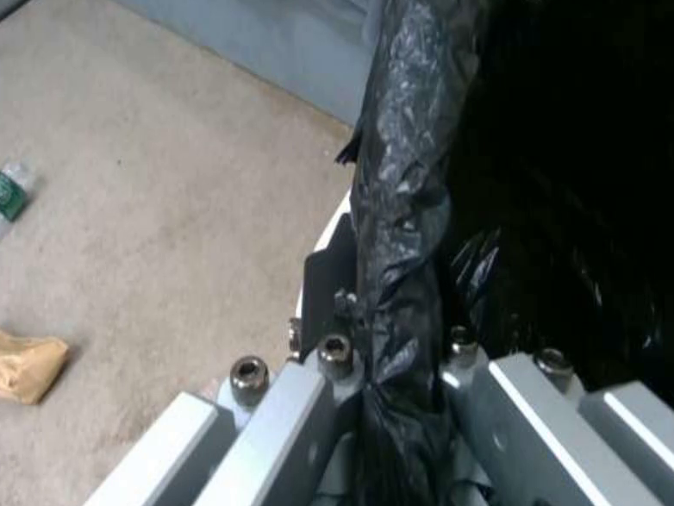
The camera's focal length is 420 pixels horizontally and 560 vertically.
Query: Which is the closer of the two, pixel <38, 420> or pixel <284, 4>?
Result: pixel <38, 420>
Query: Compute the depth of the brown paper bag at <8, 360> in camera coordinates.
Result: 55.0 centimetres
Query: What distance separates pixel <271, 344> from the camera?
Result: 52.8 centimetres
